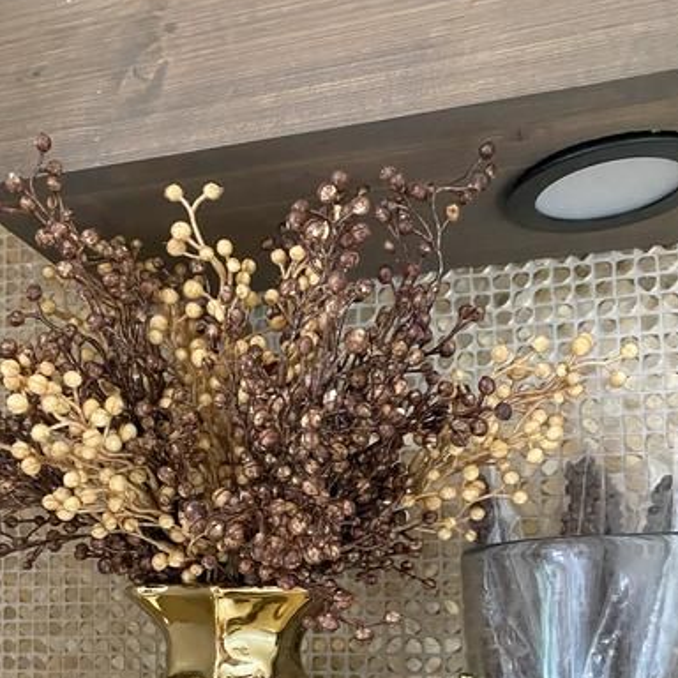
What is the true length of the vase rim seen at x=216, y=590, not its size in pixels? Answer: 0.105 m
